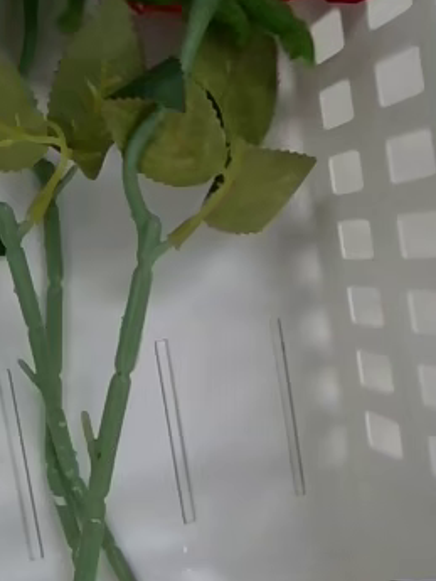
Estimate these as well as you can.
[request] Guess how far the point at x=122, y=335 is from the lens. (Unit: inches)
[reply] About 9.6 inches
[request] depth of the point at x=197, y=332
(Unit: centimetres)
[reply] About 25.2 centimetres
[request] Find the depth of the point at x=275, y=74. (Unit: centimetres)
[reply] About 21.5 centimetres
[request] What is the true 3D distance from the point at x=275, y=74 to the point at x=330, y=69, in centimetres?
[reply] About 2.1 centimetres
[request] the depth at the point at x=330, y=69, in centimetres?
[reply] About 22.3 centimetres
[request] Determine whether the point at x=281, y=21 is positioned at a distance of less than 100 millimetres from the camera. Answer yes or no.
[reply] No
